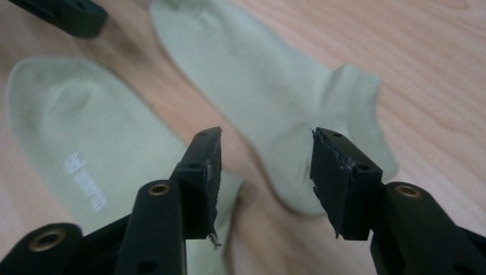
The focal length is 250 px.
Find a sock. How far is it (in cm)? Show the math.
Location: (100, 147)
Edges: (38, 171), (128, 88)
Size in the image = sqrt((128 - 38)**2 + (171 - 88)**2) = 122 px
Actual size ~ 7.9 cm
Distance = focal length * actual size / size in the image = 250 * 7.9 / 122 = 16.2 cm
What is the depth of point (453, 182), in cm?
14.4
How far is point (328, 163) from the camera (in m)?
0.087
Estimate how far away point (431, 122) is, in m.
0.157
